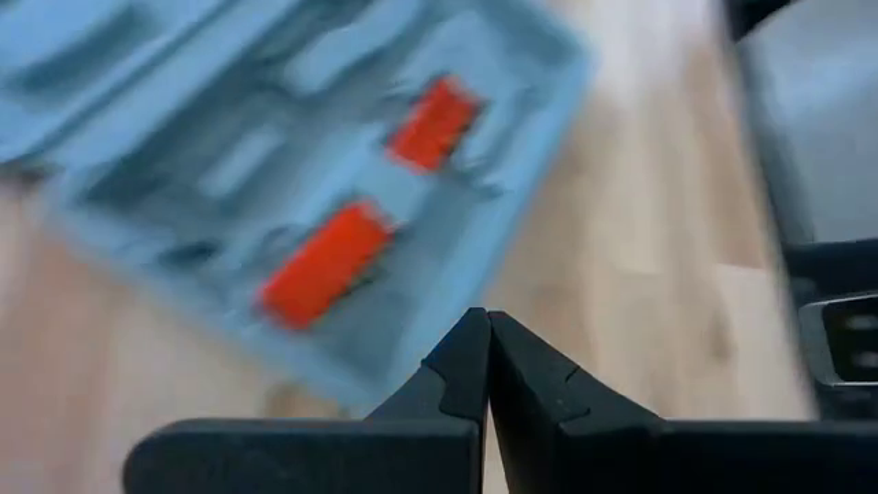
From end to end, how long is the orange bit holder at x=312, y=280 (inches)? 2.1 in
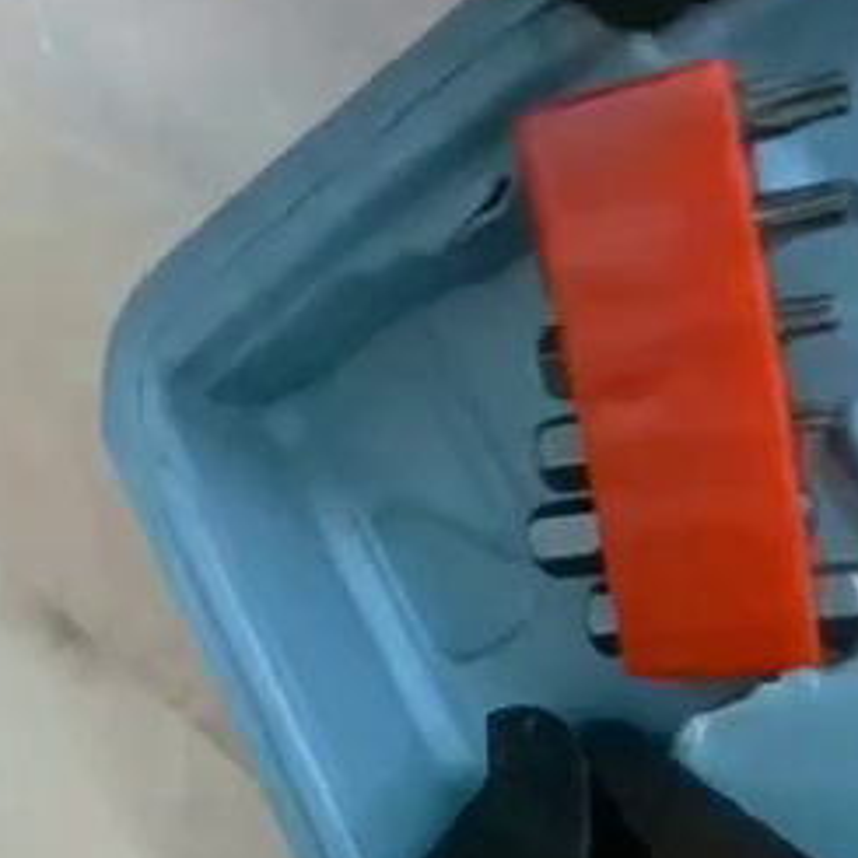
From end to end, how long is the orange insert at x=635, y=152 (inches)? 1.9 in
